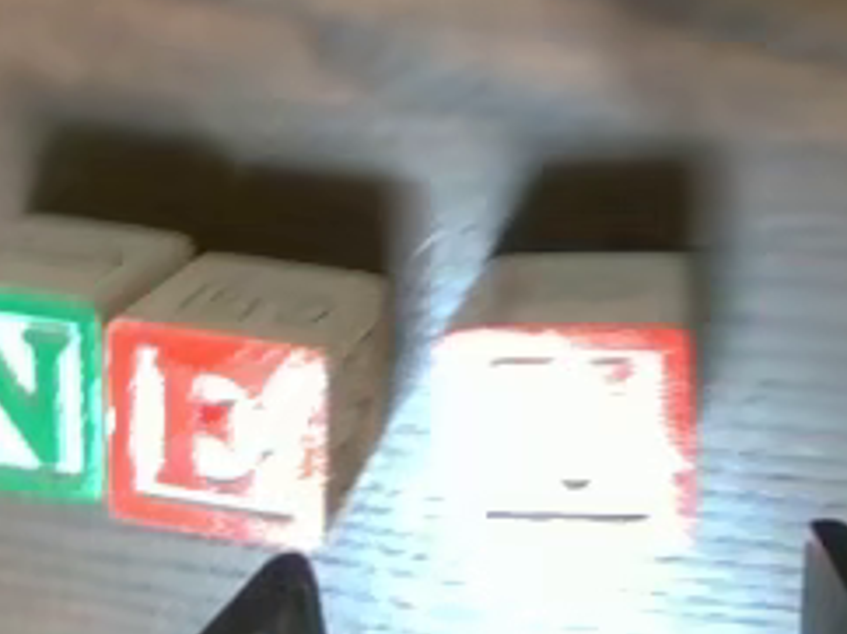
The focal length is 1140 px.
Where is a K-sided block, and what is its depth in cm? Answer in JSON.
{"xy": [561, 359], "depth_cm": 13.9}
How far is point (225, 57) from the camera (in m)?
0.167
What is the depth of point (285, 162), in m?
0.170
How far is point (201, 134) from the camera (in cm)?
17.0
